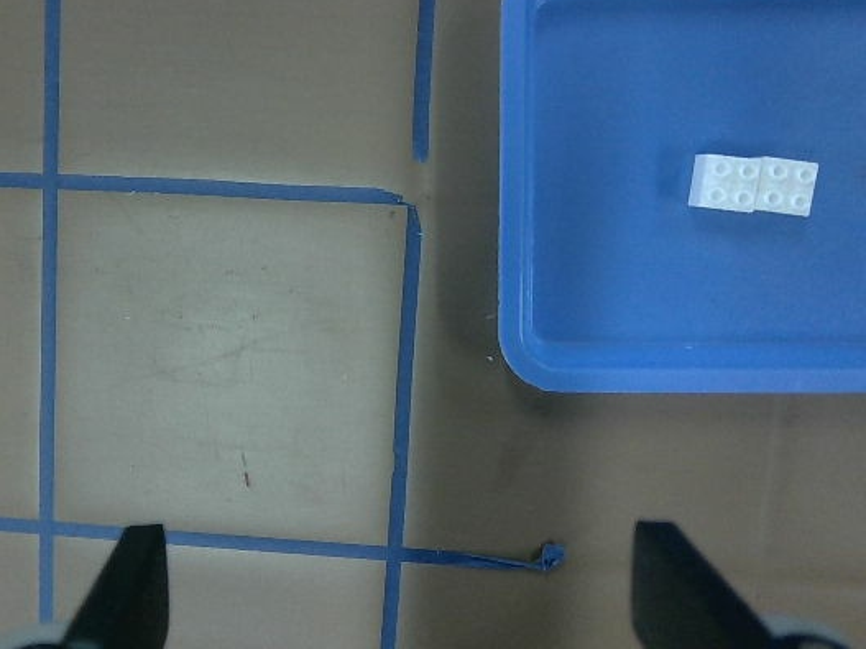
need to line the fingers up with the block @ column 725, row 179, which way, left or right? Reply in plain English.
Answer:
Right for the block @ column 725, row 179.
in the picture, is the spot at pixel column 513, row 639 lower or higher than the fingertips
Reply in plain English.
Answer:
The spot at pixel column 513, row 639 is lower in the picture.
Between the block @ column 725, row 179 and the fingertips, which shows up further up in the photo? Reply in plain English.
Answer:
The block @ column 725, row 179 is further up in the photo.
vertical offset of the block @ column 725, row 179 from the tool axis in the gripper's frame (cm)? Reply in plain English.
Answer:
Just 7.2 cm up.
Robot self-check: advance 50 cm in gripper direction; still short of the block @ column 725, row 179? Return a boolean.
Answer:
False
